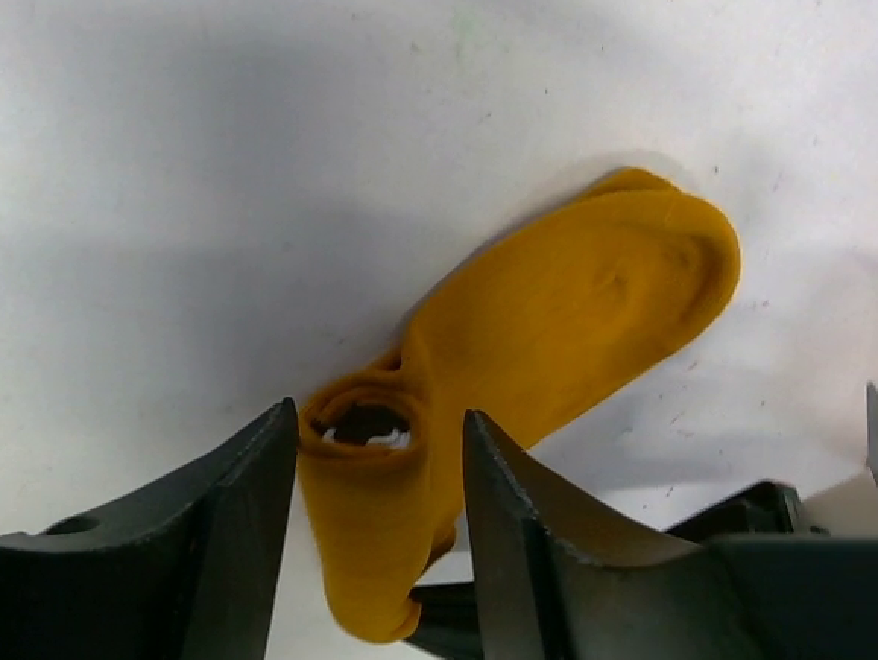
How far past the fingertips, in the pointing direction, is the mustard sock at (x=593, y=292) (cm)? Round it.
about 6 cm

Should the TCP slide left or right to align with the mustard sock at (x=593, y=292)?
right

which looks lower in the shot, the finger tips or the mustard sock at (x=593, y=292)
the finger tips

